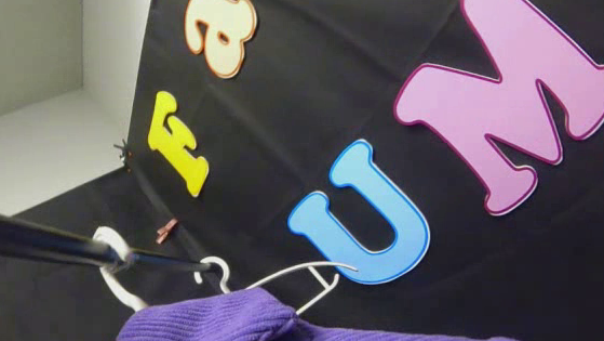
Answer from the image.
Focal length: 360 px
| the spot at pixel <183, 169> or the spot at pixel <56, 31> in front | the spot at pixel <183, 169> |
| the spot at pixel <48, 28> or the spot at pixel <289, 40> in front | the spot at pixel <289, 40> |
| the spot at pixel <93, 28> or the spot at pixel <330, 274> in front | the spot at pixel <330, 274> |
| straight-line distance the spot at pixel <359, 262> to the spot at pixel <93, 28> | 206cm |
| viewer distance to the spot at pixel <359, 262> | 70cm |
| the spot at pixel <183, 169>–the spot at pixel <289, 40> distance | 60cm |
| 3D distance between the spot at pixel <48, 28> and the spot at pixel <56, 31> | 8cm |
